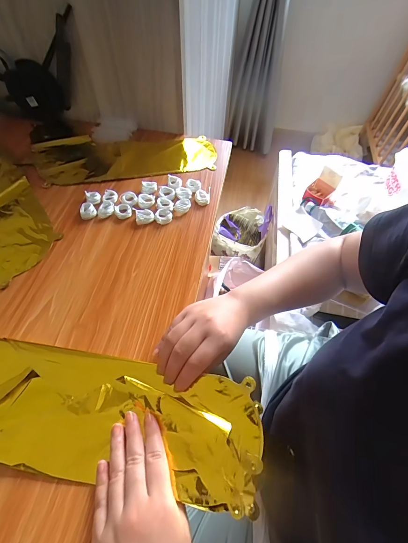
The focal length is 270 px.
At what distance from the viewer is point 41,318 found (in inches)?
14.31

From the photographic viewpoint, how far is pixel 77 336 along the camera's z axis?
1.149ft

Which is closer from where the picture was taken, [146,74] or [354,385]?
[354,385]

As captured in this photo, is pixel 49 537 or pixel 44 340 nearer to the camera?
pixel 49 537

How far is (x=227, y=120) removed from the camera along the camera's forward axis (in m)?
1.618

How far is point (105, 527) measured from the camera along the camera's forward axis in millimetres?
232

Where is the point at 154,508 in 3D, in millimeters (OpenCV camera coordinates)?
(-43, 205, 235)

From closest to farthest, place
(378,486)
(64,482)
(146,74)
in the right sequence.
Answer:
(378,486), (64,482), (146,74)

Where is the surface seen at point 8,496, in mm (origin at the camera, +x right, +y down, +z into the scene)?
(-188, 216, 261)

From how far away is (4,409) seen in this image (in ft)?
0.982

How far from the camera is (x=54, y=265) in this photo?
0.412 meters

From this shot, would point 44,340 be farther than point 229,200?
No

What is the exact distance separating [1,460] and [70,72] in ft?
2.180

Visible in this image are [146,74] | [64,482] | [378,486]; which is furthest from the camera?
[146,74]

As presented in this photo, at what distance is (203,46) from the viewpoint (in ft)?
2.300

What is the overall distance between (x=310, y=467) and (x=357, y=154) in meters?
1.864

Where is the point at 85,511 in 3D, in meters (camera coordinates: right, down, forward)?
(-0.113, 0.229, 0.259)

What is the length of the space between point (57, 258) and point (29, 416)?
0.219 m

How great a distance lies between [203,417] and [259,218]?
1081 millimetres

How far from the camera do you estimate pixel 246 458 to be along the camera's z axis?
0.273m

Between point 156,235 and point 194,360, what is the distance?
0.777 feet

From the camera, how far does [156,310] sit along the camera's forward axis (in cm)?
37.6

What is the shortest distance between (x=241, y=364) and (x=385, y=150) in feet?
4.643
